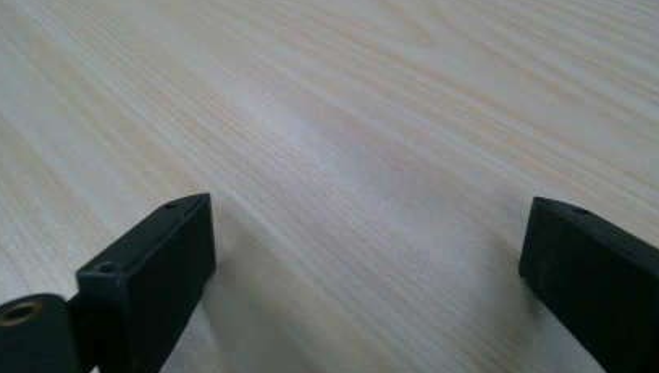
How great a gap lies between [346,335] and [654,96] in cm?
14.3

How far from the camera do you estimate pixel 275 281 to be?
0.10 meters

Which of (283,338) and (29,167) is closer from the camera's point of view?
(283,338)

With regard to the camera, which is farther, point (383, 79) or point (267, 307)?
point (383, 79)

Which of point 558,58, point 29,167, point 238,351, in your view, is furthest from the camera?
point 558,58

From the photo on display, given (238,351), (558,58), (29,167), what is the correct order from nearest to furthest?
(238,351), (29,167), (558,58)

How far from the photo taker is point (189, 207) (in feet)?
0.24

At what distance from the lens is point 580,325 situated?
0.07 meters

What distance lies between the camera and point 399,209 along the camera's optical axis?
109mm

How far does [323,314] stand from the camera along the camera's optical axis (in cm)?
9.5

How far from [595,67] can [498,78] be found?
4.0cm

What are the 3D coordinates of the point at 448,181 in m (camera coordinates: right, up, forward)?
(0.038, 0.002, 0.113)

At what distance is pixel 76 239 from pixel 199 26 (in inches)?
3.81

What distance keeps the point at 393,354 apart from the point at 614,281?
52 mm

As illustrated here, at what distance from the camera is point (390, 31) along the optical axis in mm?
146

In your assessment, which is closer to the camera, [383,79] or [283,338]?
[283,338]

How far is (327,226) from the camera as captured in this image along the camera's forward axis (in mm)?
106

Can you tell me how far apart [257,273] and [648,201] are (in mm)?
123

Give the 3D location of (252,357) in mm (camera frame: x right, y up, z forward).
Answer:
(-20, -44, 90)

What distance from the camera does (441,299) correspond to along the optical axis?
0.10 meters

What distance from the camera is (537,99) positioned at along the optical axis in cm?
12.9

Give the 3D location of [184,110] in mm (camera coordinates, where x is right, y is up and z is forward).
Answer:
(-52, 28, 127)
